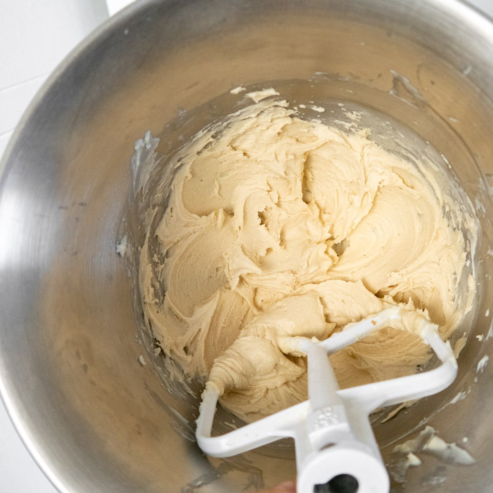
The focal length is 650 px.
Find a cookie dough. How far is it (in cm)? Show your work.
Location: (297, 254)
Edges: (139, 279), (472, 232)
Span in pixels = √((472 - 139)² + (279 - 232)²) = 336 px
Physical span ≈ 16.0 cm
Depth = focal length × physical span / span in pixels = 650 × 16.0 / 336 = 31.0 cm
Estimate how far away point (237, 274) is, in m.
0.32
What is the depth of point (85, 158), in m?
0.24
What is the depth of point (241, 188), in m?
0.32
